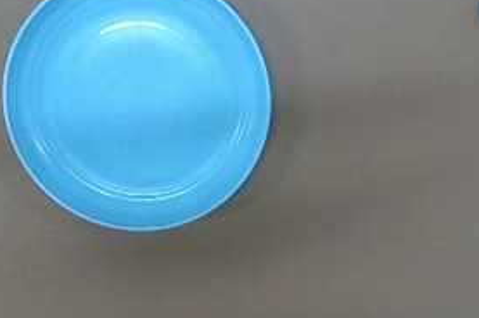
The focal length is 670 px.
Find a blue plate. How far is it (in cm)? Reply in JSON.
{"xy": [137, 95], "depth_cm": 51.3}
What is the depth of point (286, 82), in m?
0.52
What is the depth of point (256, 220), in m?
0.55
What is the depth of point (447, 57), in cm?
51.1
